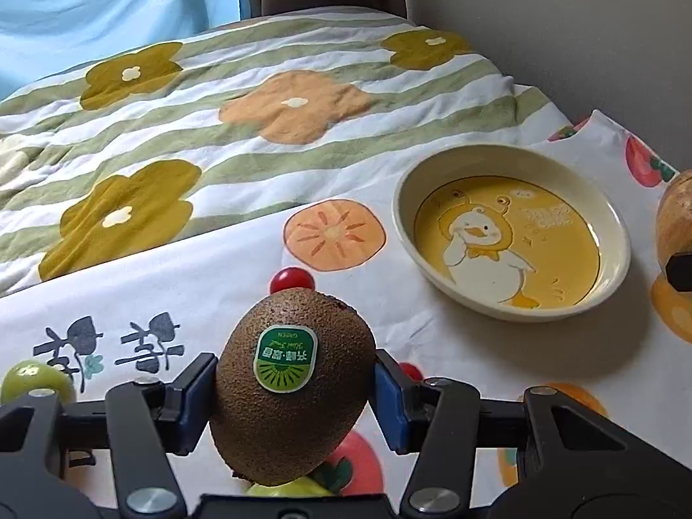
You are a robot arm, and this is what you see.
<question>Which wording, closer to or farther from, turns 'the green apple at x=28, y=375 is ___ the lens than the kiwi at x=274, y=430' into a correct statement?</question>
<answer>Farther from</answer>
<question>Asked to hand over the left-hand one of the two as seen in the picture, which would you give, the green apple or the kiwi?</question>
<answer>The green apple</answer>
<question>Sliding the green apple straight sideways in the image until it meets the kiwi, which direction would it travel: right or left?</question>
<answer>Right</answer>
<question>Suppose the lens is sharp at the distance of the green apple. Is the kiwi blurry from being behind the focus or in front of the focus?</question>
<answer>In front of the focus</answer>
